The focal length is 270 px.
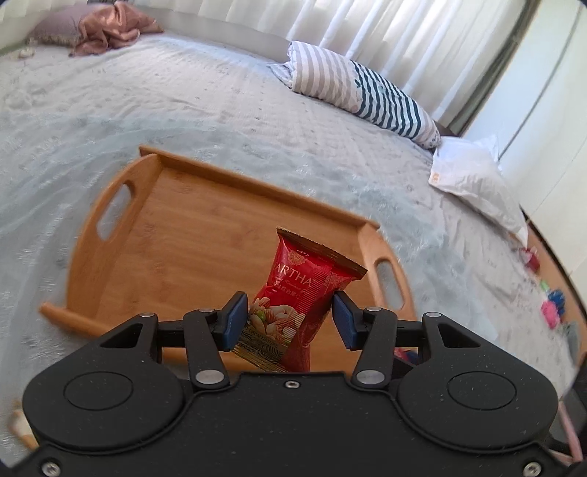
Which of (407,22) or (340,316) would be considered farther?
(407,22)

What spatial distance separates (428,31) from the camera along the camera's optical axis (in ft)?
3.824

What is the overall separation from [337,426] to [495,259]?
0.900 m

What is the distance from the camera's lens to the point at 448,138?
4.218 ft

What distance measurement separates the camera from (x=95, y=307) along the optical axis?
6.94 inches

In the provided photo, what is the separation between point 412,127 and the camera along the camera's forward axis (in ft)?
3.960

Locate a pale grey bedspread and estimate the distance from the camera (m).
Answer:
(220, 110), 0.546 m

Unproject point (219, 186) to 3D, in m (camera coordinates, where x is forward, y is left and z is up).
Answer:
(0.351, 0.096, 0.059)

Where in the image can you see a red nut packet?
[297,293]

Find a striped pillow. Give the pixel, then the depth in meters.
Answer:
(358, 91), 1.058 meters

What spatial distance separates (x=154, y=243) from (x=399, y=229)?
390 millimetres

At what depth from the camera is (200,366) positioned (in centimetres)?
6.4

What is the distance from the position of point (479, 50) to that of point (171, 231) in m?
2.042

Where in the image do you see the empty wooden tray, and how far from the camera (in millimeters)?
(191,239), 274 millimeters

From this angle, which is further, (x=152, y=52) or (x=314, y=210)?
(x=152, y=52)

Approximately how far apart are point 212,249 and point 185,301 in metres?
0.069

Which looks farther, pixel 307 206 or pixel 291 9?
pixel 291 9

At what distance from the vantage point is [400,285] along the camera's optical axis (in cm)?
32.7

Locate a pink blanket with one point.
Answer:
[106,29]

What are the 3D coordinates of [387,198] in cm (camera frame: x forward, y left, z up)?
(49.1, -17.9, 6.1)

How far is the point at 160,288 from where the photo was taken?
8.71 inches

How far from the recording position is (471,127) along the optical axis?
4.647 feet

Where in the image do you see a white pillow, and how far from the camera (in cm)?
(476, 183), 83.6 cm
